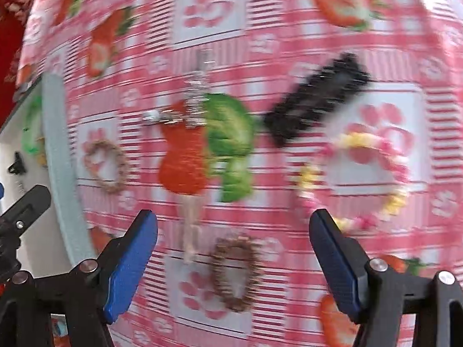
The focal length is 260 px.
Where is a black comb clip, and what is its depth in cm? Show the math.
Position in the image: (319, 105)
Opposite edges: (301, 82), (326, 117)
Size in the image = √((326 − 301)² + (117 − 82)²) = 43 px
Physical size ≈ 2.8 cm
Depth = focal length × physical size / size in the image = 260 × 2.8 / 43 = 16.9 cm
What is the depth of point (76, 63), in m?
0.270
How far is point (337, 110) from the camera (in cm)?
16.1
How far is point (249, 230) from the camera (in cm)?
17.4
